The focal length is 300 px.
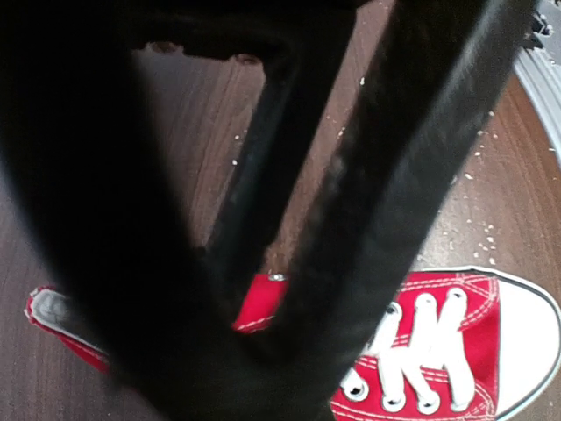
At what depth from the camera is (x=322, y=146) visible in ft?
0.635

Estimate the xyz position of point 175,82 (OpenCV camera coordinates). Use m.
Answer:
(-0.101, -0.123, 0.233)

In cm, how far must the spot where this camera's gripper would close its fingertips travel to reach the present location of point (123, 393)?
11.9

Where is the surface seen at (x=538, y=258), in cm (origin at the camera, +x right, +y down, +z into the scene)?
(17.4, 2.7, 15.3)

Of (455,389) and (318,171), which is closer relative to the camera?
(455,389)

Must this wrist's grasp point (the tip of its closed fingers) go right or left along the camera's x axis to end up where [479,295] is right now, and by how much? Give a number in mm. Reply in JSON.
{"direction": "right", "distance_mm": 83}

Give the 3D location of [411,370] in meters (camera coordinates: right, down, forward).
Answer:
(0.048, 0.059, 0.098)

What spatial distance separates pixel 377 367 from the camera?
0.100m

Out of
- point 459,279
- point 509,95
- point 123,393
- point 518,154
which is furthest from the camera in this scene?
point 509,95

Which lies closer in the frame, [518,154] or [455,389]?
[455,389]

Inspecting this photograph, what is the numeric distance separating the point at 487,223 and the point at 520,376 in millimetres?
105

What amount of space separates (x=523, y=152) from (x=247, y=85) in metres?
0.237

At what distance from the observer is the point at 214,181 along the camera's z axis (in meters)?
0.188

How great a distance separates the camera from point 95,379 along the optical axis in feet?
0.455

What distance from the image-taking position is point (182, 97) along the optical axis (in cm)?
22.3

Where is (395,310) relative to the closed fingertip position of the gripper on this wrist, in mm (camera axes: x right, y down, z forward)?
(41, -17, 14)

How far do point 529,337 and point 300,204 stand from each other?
147mm

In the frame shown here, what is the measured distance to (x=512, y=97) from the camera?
0.213 meters

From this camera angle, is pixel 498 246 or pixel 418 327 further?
pixel 498 246

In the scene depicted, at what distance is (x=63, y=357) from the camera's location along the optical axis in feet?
0.471

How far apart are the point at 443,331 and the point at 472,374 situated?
2.5 cm

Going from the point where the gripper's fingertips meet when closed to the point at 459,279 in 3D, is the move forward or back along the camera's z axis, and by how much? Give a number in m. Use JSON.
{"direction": "forward", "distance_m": 0.020}

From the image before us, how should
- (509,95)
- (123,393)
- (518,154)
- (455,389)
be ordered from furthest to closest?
(509,95) → (518,154) → (123,393) → (455,389)

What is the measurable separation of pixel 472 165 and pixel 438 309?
0.130 meters

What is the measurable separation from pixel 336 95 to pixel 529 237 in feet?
0.590

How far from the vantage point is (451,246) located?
0.162 m

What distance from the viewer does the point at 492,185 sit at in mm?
177
